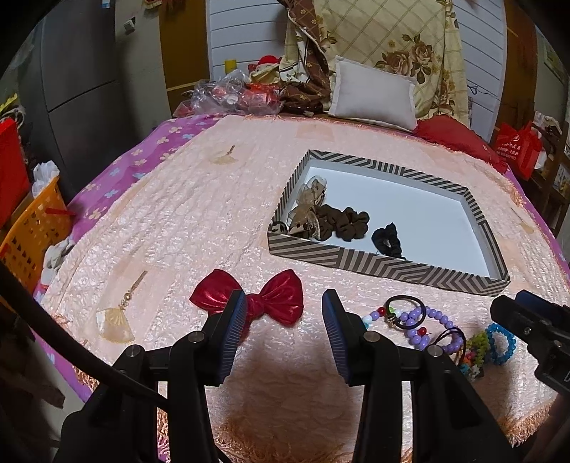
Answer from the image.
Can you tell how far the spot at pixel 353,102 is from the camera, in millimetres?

Approximately 777 millimetres.

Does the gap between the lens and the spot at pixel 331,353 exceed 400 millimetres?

Nope.

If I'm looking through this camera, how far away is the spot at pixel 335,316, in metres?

Approximately 0.095 metres.

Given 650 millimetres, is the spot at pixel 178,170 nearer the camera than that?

Yep.

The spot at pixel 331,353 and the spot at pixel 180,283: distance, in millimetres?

Approximately 177 millimetres.

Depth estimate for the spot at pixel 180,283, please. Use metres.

Approximately 0.226 metres.

